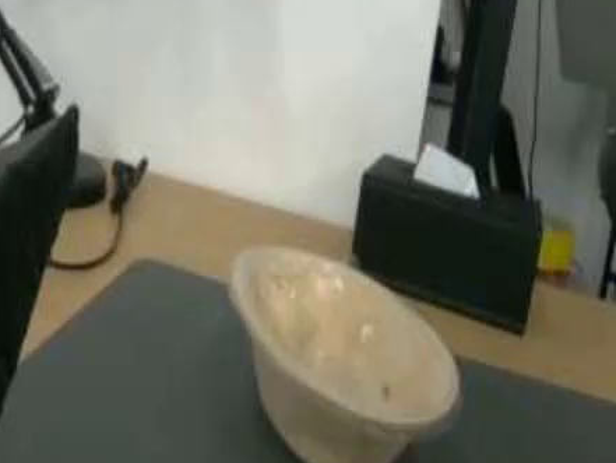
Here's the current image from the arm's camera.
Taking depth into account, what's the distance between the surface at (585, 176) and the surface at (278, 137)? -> 240.4 centimeters
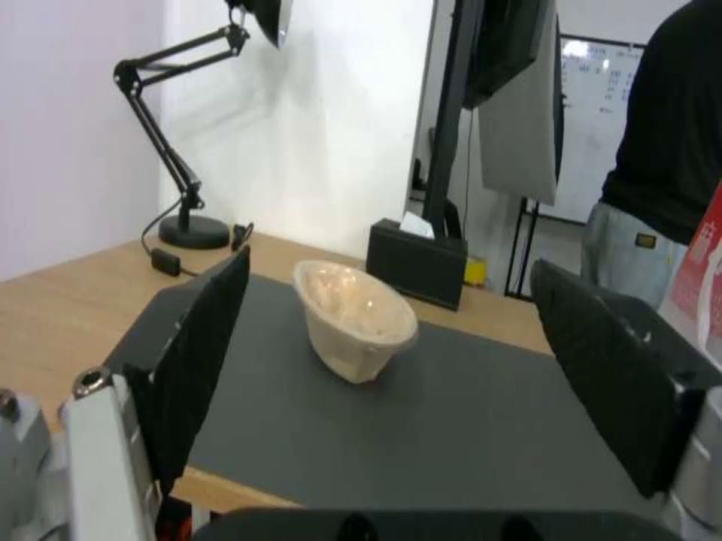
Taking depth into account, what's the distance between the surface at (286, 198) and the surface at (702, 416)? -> 93.1 centimeters
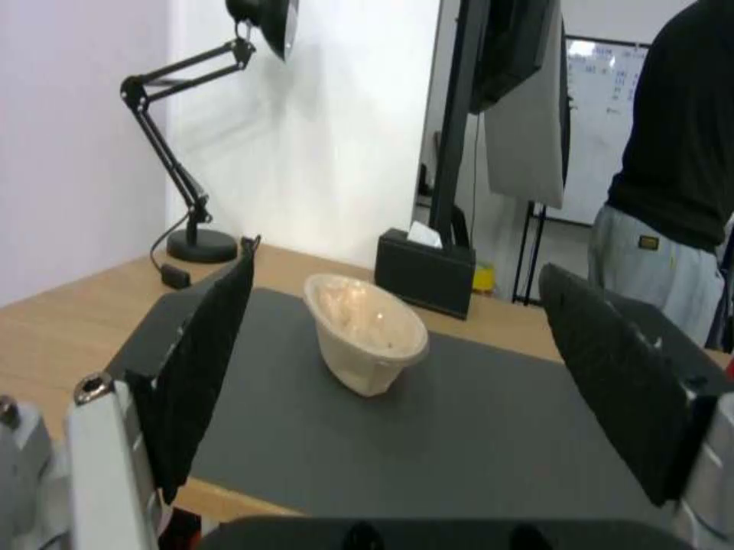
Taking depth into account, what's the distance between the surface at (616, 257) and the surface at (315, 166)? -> 105.3 centimeters
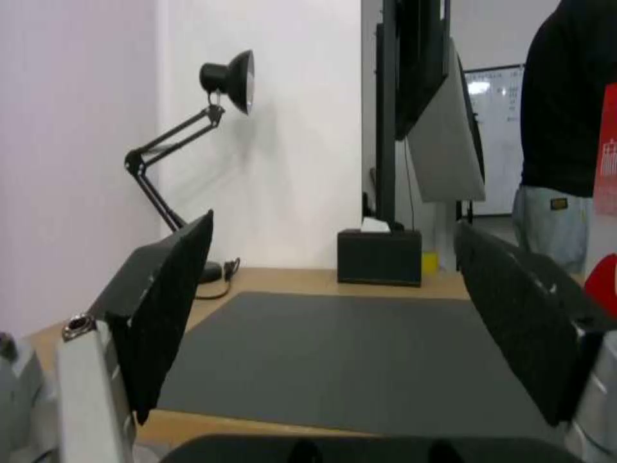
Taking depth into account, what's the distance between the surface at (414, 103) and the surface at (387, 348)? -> 75.5 centimeters
